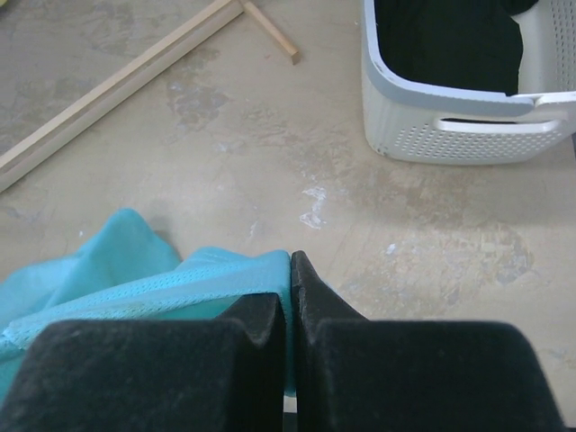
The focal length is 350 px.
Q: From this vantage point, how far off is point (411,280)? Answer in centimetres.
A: 45.6
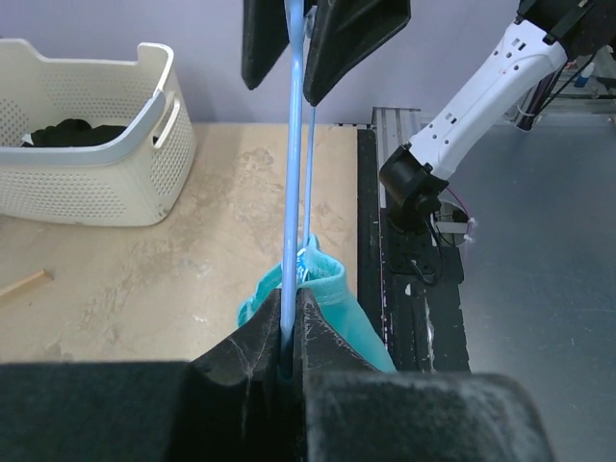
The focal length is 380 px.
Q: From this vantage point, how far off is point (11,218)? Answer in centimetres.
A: 67.3
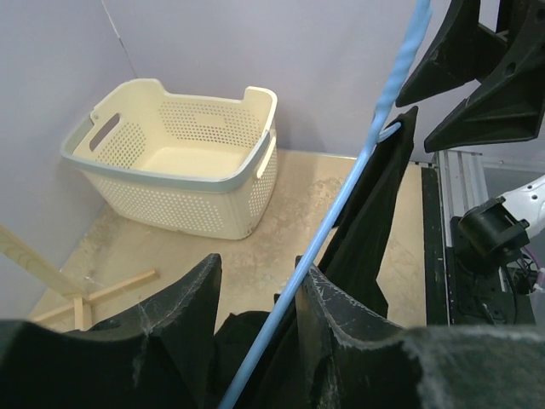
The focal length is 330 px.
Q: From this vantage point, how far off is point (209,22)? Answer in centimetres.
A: 67.5
